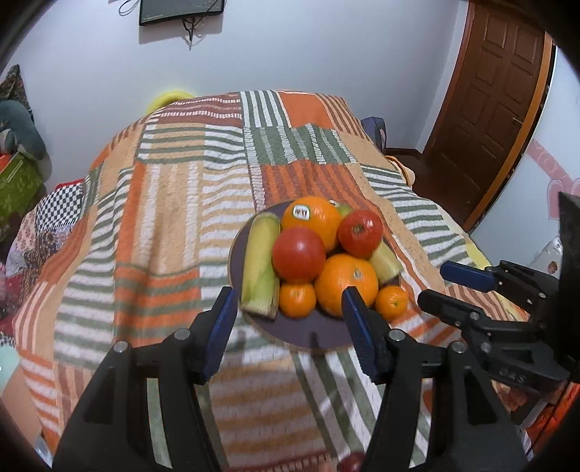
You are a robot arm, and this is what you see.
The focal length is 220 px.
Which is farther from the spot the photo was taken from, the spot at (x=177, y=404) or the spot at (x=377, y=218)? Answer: The spot at (x=377, y=218)
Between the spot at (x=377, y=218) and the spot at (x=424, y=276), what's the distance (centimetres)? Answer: 12.6 centimetres
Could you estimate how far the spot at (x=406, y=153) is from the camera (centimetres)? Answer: 188.9 centimetres
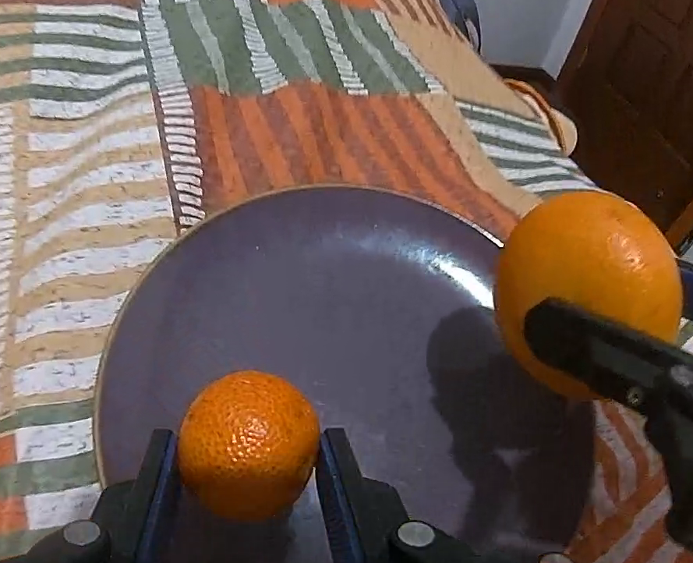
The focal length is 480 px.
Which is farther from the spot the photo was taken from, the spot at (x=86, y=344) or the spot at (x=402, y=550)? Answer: The spot at (x=86, y=344)
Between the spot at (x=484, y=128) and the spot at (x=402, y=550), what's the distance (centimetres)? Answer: 33.3 centimetres
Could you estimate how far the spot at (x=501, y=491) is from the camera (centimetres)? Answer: 16.8 centimetres
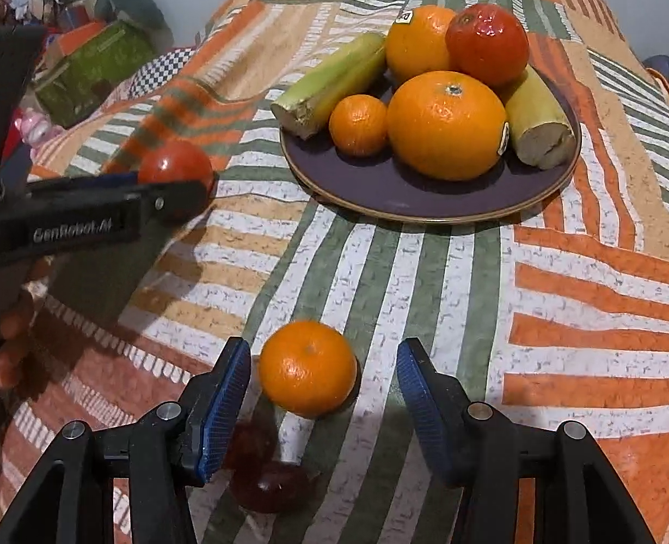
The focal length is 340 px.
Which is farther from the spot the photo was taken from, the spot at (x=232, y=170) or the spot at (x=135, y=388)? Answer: The spot at (x=232, y=170)
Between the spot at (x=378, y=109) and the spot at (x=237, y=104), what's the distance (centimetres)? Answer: 15.3 centimetres
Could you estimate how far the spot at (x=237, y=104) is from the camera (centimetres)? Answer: 26.0 centimetres
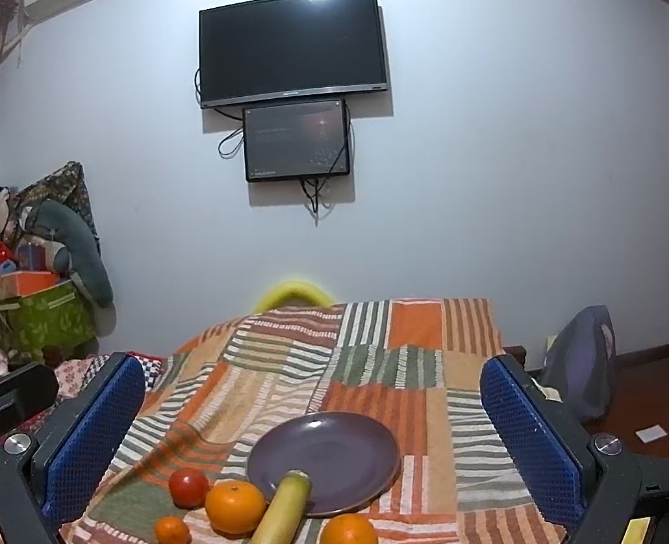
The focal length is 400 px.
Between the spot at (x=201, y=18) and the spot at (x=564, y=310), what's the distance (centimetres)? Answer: 197.4 centimetres
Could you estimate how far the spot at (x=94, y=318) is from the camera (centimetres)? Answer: 169.1 centimetres
